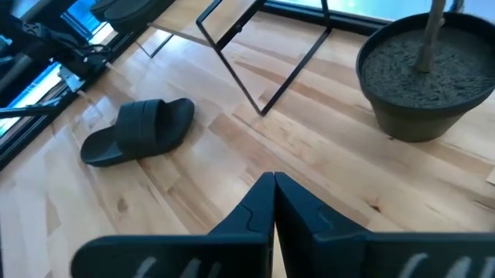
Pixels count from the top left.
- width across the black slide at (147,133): 10 centimeters
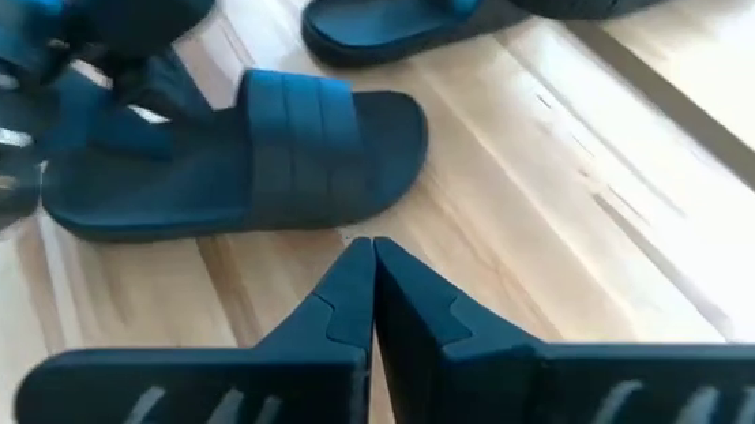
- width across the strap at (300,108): 7 centimeters
